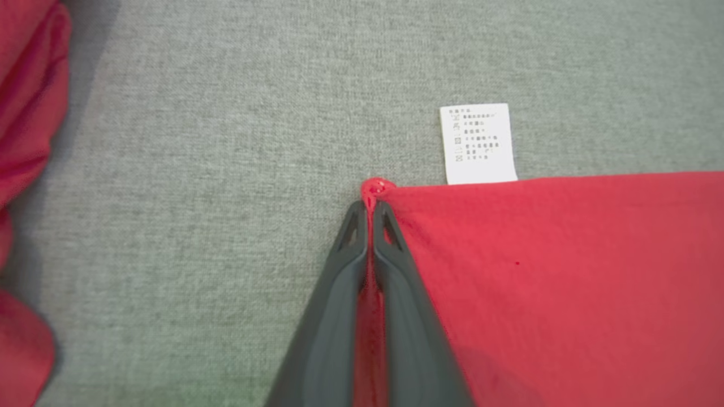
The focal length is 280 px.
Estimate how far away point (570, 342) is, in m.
0.086
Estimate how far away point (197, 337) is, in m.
0.080
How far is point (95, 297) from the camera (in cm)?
8.0
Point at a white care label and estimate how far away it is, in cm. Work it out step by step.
Location: (478, 144)
Edges: (443, 147), (512, 140)
Span in pixels = sqrt((512 - 443)**2 + (147 - 140)**2) = 69 px
Physical span ~ 2.6 cm
Distance = focal length * physical span / span in pixels = 280 * 2.6 / 69 = 10.6 cm
